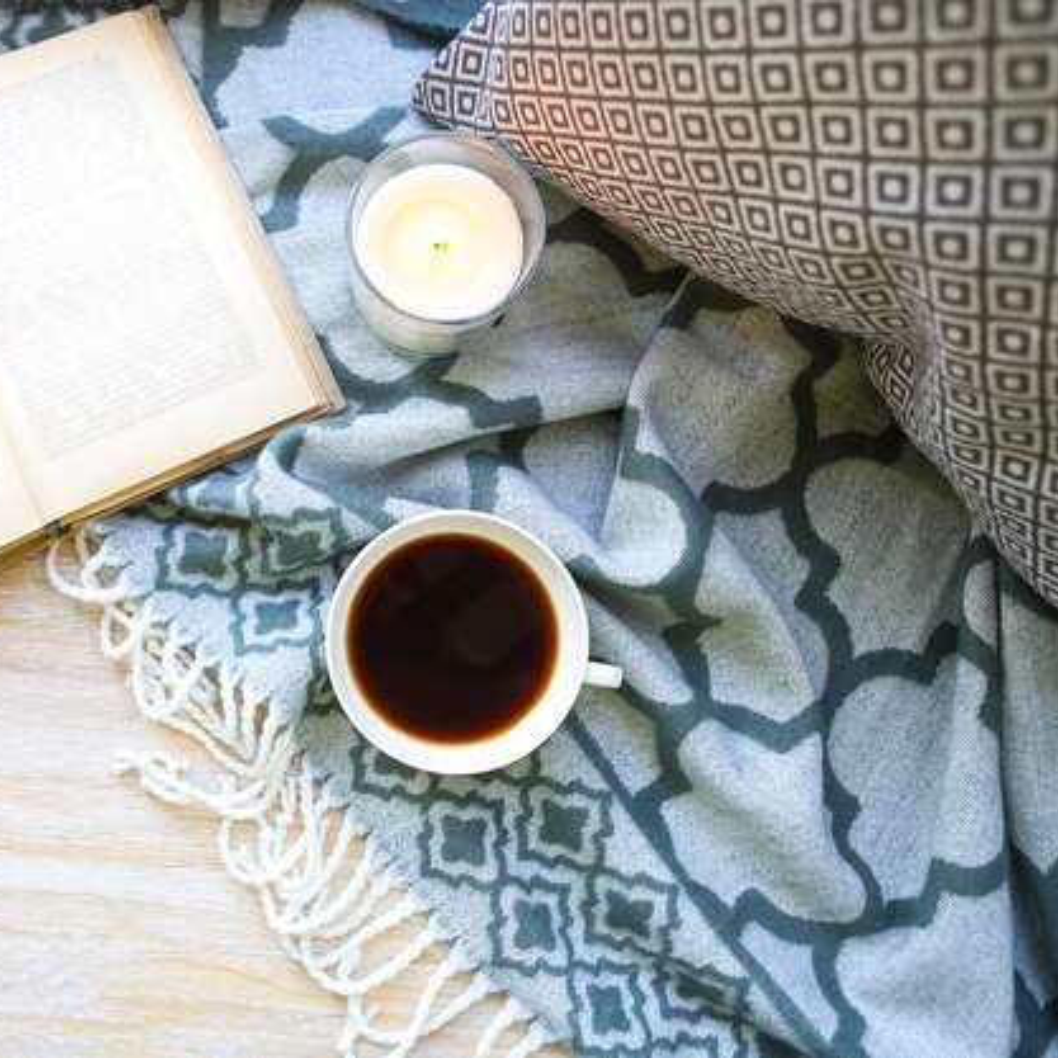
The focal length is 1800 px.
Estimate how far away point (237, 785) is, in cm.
64.9
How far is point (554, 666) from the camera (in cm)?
62.9
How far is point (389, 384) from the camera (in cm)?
66.8
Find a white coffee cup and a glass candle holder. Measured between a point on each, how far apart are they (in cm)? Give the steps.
White coffee cup: pixel (536, 711), depth ~ 62.5 cm
Glass candle holder: pixel (442, 239), depth ~ 65.2 cm
Difference across the image ~ 17.1 cm
Depth difference = 65.2 - 62.5 = 2.7 cm
Distance = sqrt(difference across the image**2 + depth difference**2) = sqrt(17.1**2 + 2.7**2) = 17.3 cm
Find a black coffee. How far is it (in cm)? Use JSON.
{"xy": [452, 638], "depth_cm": 63.9}
